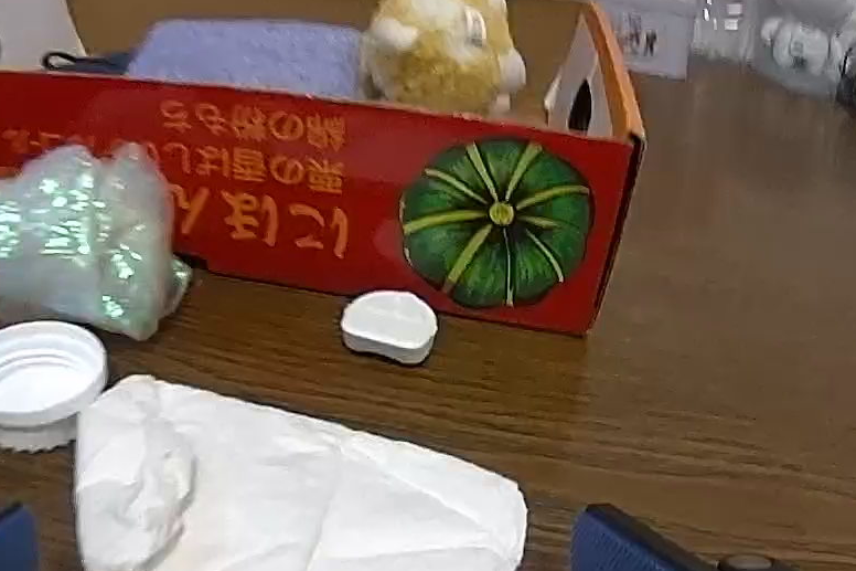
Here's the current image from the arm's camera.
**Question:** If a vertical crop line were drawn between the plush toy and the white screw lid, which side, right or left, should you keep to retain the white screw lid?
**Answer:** left

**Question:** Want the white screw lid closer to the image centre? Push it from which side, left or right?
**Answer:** left

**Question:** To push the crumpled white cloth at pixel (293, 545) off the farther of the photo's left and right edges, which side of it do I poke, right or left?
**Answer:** left

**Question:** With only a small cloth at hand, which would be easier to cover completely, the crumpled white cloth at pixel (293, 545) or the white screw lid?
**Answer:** the white screw lid

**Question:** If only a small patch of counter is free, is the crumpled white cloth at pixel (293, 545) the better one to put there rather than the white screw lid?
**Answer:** no

